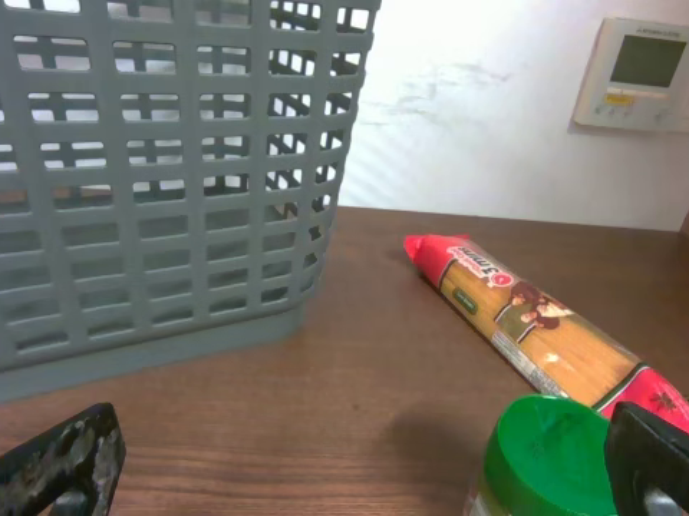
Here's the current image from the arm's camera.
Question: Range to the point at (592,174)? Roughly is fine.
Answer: about 624 mm

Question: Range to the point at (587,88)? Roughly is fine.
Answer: about 562 mm

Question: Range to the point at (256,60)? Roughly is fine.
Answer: about 235 mm

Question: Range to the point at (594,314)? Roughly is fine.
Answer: about 453 mm

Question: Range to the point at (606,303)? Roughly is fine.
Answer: about 474 mm

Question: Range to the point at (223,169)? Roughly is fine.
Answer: about 265 mm

